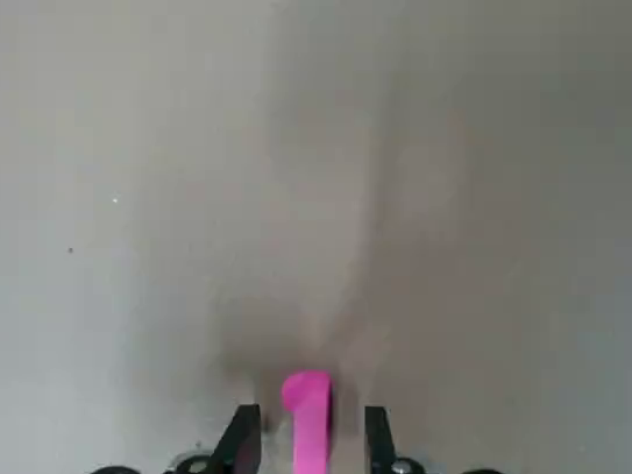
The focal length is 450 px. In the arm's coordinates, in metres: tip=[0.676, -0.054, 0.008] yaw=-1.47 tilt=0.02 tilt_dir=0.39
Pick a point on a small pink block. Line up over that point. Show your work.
Small pink block: pixel (305, 391)
Spot straight below the gripper: (313, 428)
Error right in the image ≈ -0.002 m
Error up in the image ≈ 0.014 m
Image right, in the arm's axes = (cos(yaw), sin(yaw)) = (cos(-1.47), sin(-1.47)) = (0.101, -0.995)
Image up, in the arm's axes = (-sin(yaw), cos(yaw)) = (0.995, 0.101)
Move = error right × image right + error up × image up = -0.002 × (0.101, -0.995) + 0.014 × (0.995, 0.101) = (0.014, 0.003) m
Goal = tip + move = (0.676, -0.054) + (0.014, 0.003) = (0.690, -0.051) m
Length of the move = √(0.014² + 0.003²) = 0.014 m
Lined up already (within 0.02 m)? 0.014 < 0.02, so yes
